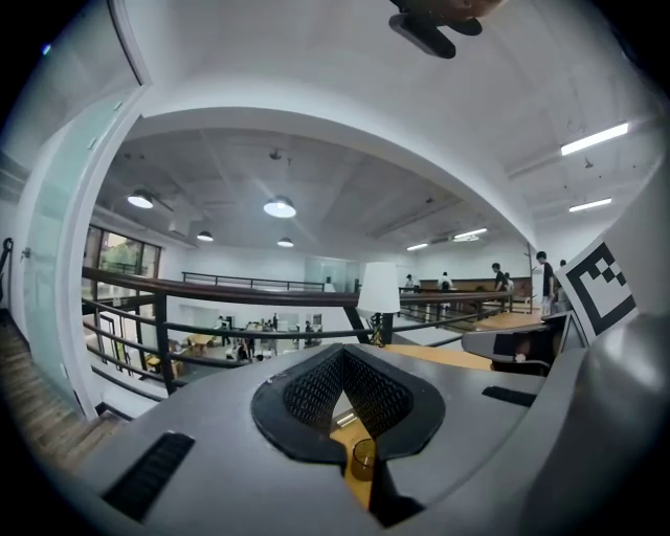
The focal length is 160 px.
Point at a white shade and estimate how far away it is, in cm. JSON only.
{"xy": [380, 294], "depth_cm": 52.6}
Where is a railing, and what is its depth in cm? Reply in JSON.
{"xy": [345, 300], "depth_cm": 85.7}
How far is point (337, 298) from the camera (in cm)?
84.3
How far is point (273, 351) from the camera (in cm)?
454.5
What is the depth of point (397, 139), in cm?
103.7
